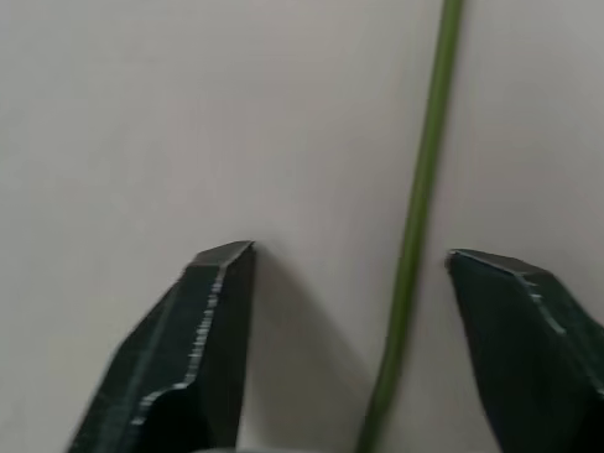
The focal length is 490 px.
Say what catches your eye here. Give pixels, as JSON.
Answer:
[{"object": "wire hanger", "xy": [426, 175]}]

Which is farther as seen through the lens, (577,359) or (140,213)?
(140,213)

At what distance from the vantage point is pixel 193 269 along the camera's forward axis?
7.7 cm

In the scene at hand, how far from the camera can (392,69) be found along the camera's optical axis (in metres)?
0.111

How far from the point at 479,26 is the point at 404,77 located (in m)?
0.020

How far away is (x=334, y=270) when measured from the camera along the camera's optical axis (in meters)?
0.104

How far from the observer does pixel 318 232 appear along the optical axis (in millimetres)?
106

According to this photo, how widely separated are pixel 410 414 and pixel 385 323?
19mm

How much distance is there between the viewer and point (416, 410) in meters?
0.097

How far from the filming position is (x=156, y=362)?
0.203ft

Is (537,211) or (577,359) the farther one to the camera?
(537,211)

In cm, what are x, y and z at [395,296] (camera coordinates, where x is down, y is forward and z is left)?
(1.5, 10.2, -2.0)

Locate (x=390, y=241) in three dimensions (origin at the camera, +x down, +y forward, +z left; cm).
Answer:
(0.3, 10.5, -1.9)

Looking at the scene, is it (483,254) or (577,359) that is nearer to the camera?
(577,359)

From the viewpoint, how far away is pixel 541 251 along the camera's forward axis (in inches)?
3.98

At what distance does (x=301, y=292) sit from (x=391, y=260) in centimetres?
2.0

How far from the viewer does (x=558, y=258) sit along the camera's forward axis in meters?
0.101
